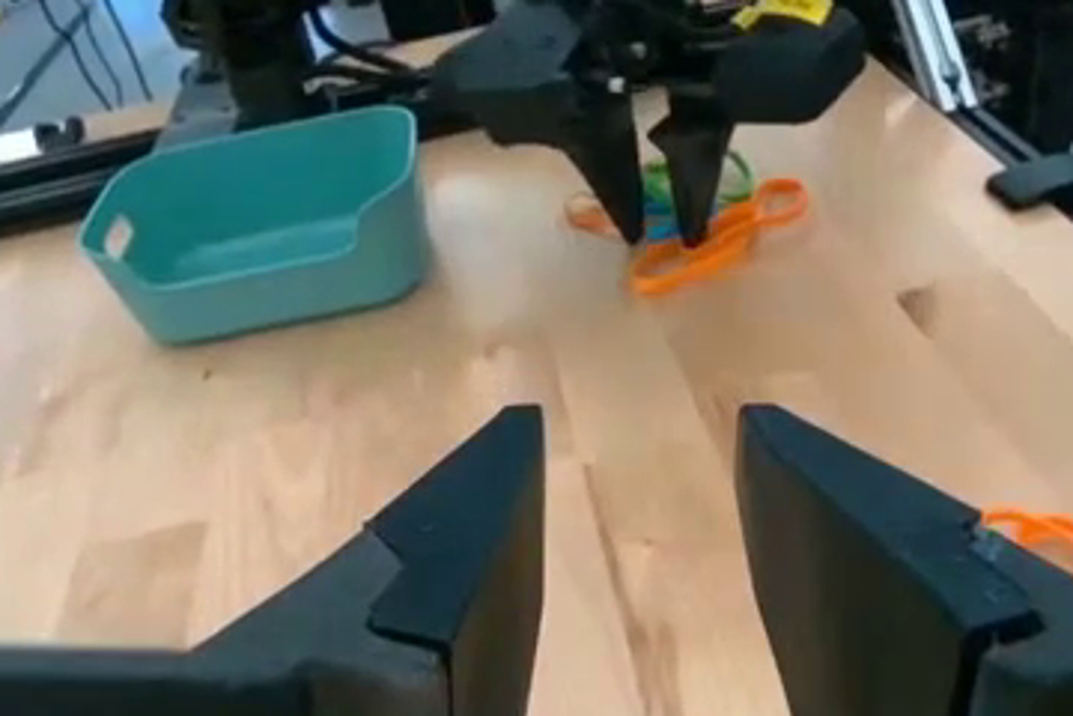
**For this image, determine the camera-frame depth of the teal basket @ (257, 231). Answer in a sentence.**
The z-distance from the camera to the teal basket @ (257, 231) is 50.9 centimeters.

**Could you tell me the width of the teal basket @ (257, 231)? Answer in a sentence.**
Measured across, the teal basket @ (257, 231) comes to 14.2 centimeters.

